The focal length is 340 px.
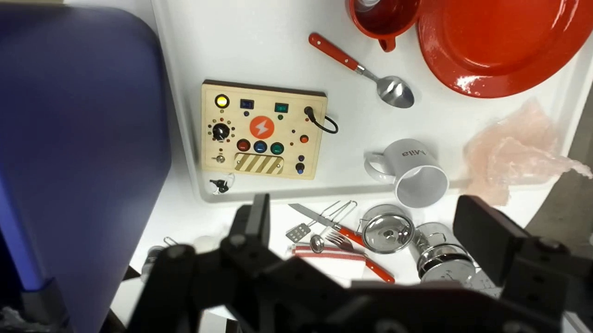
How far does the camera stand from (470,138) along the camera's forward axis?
59.5 centimetres

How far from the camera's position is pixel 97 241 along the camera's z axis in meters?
0.316

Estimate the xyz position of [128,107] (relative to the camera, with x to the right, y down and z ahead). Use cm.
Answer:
(-19.7, -7.0, 39.6)

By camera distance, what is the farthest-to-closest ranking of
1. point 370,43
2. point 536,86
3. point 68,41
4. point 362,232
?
point 362,232 > point 536,86 > point 370,43 > point 68,41

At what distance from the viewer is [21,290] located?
0.225 meters

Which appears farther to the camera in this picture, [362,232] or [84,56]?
[362,232]

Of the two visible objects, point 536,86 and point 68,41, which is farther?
point 536,86

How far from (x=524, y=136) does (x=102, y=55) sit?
644mm

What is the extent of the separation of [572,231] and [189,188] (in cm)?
229.1

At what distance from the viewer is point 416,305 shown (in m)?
0.090

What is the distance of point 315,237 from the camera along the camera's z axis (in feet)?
2.233

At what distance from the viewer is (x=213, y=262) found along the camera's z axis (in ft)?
0.372

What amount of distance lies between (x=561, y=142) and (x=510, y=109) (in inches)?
4.55

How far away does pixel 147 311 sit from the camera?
0.085 meters

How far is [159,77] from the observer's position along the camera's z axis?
0.517 m

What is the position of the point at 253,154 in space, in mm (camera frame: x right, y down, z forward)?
(-73, -22, 565)

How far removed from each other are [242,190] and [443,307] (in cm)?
56.1

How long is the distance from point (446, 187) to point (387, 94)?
6.76 inches

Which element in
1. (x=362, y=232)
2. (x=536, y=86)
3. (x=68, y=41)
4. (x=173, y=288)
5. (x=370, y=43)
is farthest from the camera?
(x=362, y=232)

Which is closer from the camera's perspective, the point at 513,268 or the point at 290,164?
the point at 513,268

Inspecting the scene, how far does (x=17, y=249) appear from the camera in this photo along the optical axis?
213mm

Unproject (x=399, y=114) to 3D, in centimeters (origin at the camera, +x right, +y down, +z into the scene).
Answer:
(17.2, -8.9, 57.2)

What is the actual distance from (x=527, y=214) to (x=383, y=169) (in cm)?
34.7
